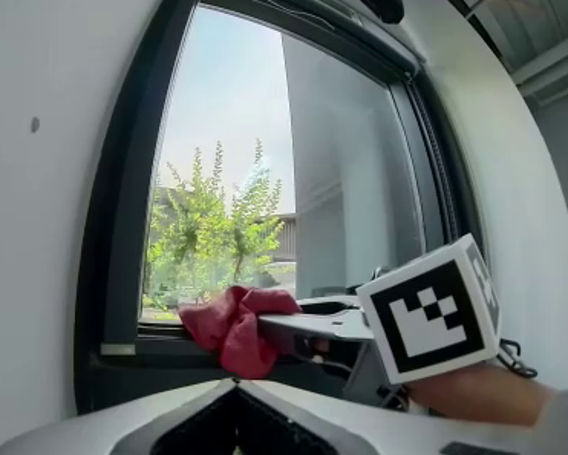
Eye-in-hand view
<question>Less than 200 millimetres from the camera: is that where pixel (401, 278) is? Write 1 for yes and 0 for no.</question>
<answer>1</answer>
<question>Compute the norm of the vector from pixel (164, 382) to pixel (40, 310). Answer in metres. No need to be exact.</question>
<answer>0.15 metres</answer>
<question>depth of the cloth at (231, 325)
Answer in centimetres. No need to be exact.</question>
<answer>20 centimetres</answer>
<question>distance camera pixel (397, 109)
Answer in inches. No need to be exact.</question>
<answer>29 inches</answer>
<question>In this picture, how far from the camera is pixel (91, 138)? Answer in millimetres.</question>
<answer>135 millimetres</answer>
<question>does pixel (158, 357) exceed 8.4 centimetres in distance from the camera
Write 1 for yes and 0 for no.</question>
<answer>1</answer>
